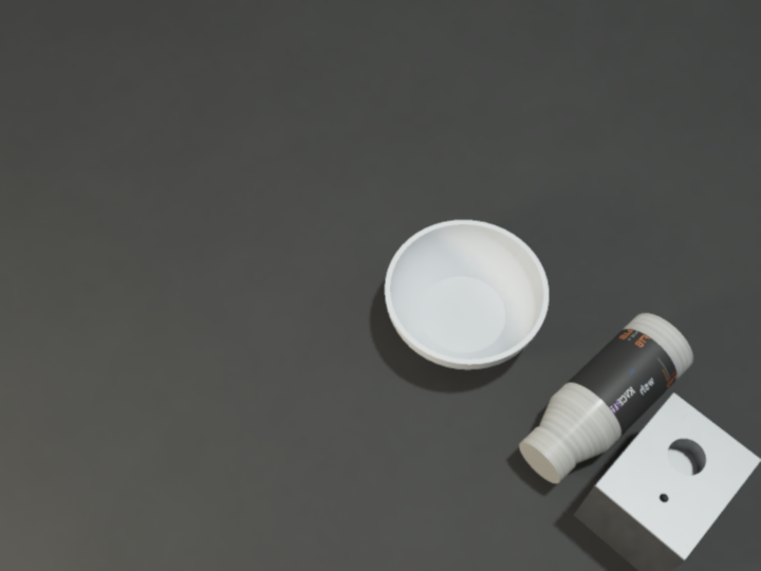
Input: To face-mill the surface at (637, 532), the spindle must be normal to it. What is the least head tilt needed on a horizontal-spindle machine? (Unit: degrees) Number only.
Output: 0
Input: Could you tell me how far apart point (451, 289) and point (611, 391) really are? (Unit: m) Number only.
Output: 0.124
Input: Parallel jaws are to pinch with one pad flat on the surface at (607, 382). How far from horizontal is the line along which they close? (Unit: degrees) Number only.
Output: 82
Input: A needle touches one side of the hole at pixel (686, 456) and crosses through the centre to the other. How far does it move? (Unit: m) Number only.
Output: 0.020
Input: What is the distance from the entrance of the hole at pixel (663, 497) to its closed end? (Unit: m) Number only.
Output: 0.009
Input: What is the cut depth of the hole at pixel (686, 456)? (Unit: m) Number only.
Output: 0.016
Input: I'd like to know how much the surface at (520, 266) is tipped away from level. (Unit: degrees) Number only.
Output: 66
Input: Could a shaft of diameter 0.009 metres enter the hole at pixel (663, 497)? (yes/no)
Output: no
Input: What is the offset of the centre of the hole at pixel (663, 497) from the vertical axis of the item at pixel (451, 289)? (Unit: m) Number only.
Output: 0.161
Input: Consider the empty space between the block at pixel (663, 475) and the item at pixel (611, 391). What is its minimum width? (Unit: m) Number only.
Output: 0.006
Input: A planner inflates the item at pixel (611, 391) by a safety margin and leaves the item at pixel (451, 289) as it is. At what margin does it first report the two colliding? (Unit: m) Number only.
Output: 0.031
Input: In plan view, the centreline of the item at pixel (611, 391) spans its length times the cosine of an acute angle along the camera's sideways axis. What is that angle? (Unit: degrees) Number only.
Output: 43
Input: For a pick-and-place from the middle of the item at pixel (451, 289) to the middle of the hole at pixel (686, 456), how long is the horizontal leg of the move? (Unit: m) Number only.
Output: 0.154
